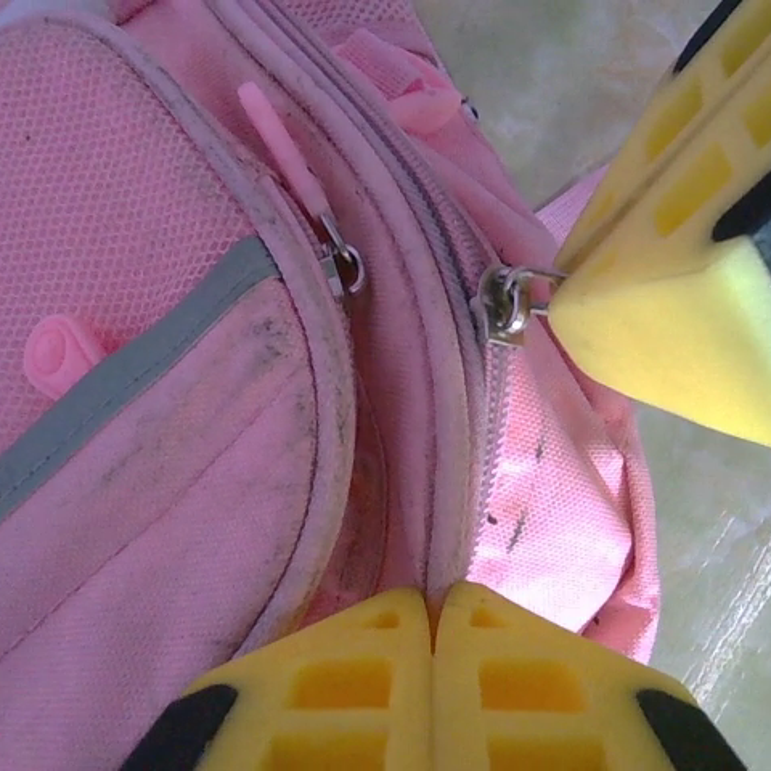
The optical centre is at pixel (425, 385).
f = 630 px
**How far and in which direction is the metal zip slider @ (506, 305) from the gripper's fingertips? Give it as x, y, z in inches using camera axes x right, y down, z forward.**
(0.5, -1.7, 0.4)

